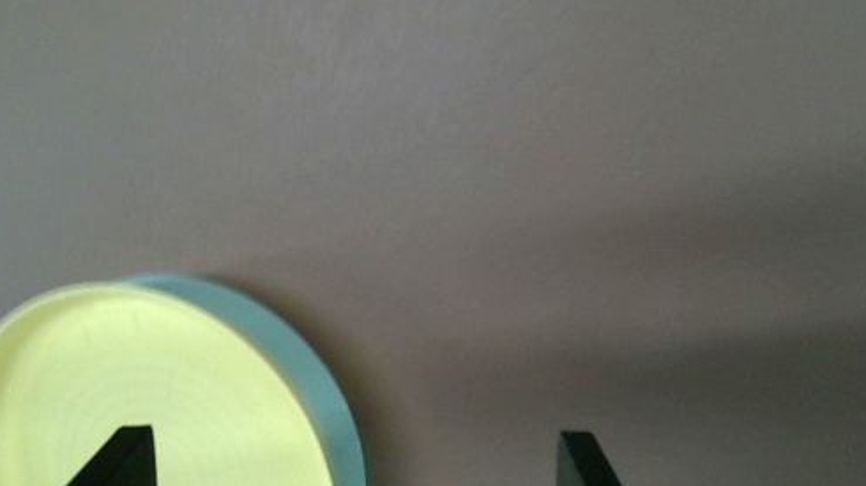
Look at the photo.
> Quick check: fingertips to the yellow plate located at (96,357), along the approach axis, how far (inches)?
That'd be 5.7 in.
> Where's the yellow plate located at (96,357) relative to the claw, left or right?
Left, judging by the image.
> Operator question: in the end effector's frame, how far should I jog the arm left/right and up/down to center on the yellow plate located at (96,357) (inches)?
It's 5.1 in left and 1.2 in down.
